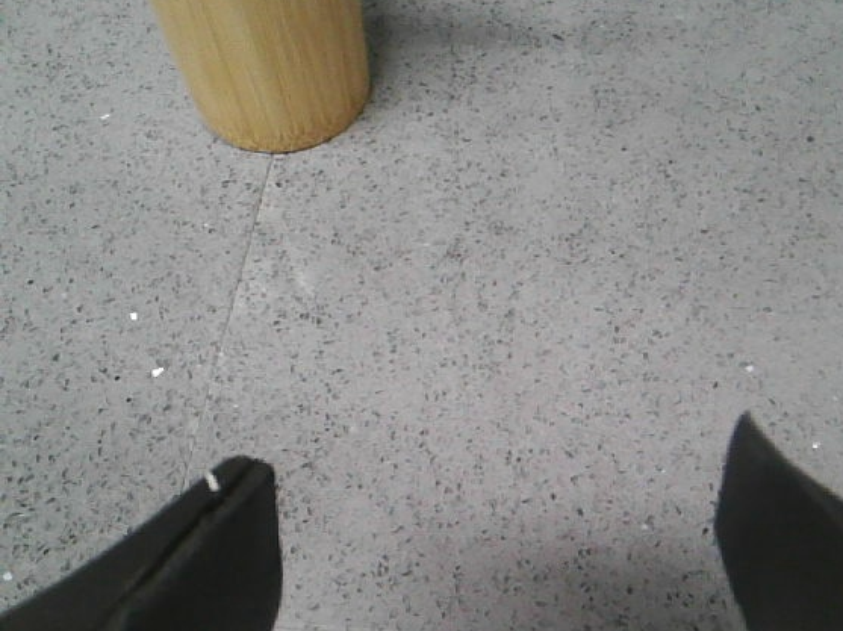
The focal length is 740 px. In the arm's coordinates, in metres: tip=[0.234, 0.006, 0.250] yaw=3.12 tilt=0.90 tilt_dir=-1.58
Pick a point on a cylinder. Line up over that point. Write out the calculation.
Cylinder: pixel (264, 29)
Going straight down, the gripper lands at: (506, 629)
Offset right in the picture ≈ -0.082 m
Offset up in the picture ≈ 0.193 m
Picture right, in the arm's axes = (cos(yaw), sin(yaw)) = (cos(3.12), sin(3.12)) = (-1.000, 0.022)
Picture up, in the arm's axes = (-sin(yaw), cos(yaw)) = (-0.022, -1.000)
Move = offset right * picture right + offset up * picture up = -0.082 * (-1.000, 0.022) + 0.193 * (-0.022, -1.000) = (0.078, -0.195) m
Target = tip + move = (0.234, 0.006) + (0.078, -0.195) = (0.312, -0.189) m
Length of the move = sqrt(0.078^2 + (-0.195)^2) = 0.210 m
Lined up to begin with (within 0.02 m)? 0.210 >= 0.02, so no
